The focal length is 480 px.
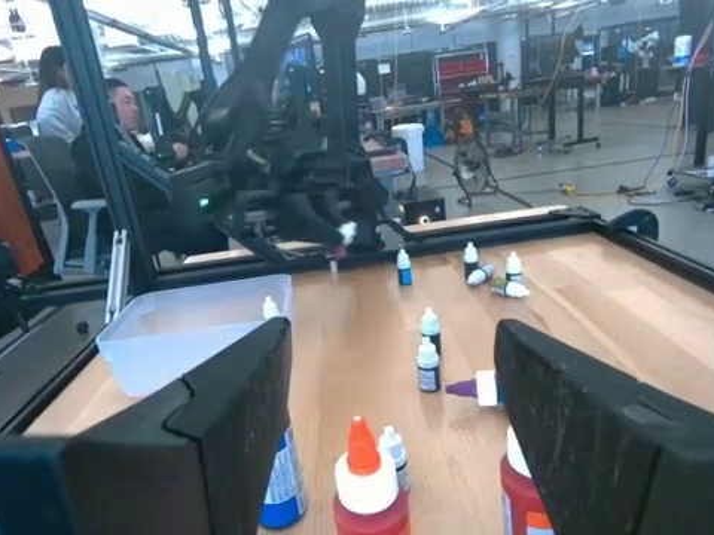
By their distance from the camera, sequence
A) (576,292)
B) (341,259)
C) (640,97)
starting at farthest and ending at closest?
(640,97) > (341,259) > (576,292)

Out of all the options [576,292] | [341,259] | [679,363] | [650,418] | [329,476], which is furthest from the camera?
[341,259]

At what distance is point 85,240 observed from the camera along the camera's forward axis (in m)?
2.35

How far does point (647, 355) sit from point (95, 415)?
0.52 meters

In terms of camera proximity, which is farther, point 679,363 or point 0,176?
point 0,176

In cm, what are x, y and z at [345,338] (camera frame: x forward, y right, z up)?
(54.0, -1.3, -7.9)

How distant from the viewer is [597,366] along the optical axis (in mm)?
80

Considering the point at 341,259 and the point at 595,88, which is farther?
the point at 595,88

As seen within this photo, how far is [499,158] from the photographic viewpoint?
189.69 inches

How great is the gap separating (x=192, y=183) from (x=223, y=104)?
0.342ft

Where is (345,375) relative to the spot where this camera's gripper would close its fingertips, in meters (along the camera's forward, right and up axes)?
(0.358, -0.020, -0.087)

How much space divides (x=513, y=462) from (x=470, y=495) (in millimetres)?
114

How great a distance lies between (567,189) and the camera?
12.618ft

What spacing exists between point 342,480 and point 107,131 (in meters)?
0.66

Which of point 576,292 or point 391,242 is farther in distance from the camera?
point 391,242

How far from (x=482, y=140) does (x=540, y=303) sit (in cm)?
444.2

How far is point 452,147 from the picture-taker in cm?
468.2

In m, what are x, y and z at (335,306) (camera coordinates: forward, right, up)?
(0.623, -0.028, -0.051)

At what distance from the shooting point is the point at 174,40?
3.56m

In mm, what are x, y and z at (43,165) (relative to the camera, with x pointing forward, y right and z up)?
(2205, -1467, 477)

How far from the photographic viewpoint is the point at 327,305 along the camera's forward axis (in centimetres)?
63.2

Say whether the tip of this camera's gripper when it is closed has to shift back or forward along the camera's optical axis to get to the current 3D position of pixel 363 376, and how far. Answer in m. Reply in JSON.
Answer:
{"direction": "forward", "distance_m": 0.351}

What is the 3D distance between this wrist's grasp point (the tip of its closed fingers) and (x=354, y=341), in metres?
0.42

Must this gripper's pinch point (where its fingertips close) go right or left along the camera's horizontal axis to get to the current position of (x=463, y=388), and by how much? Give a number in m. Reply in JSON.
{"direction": "right", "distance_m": 0.076}

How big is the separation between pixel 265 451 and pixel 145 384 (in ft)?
1.41

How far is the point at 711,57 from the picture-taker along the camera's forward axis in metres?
3.50

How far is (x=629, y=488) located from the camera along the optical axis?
0.06 m
